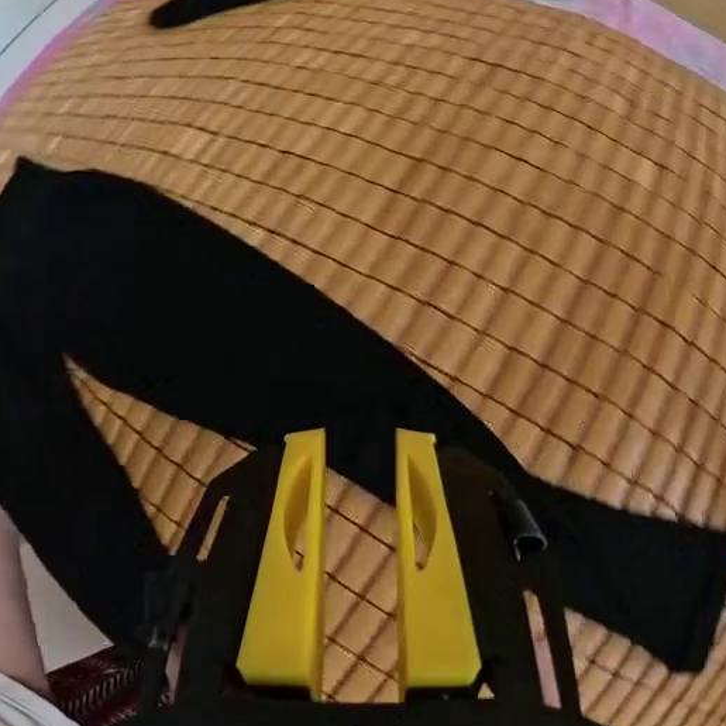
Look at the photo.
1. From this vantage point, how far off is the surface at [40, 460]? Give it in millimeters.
around 277 mm
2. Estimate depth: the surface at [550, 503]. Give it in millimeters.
around 199 mm
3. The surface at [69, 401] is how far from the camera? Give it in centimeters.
around 29 cm
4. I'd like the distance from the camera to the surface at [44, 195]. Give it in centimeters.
around 39 cm
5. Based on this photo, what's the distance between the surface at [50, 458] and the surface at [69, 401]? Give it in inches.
around 2 in
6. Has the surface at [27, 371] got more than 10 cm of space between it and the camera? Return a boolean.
true
